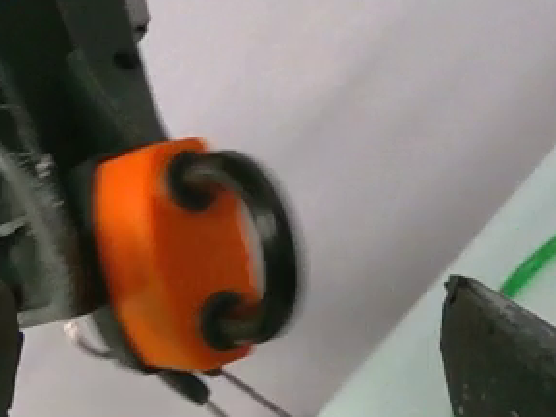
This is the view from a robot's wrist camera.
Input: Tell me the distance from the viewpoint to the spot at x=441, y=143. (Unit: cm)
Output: 85.8 cm
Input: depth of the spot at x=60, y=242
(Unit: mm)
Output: 163 mm
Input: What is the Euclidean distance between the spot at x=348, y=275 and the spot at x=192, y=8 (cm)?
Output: 31.1 cm
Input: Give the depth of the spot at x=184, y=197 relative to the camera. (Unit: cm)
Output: 14.4 cm
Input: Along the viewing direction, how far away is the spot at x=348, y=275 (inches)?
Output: 34.0 in
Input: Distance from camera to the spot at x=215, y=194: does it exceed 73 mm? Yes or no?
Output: yes
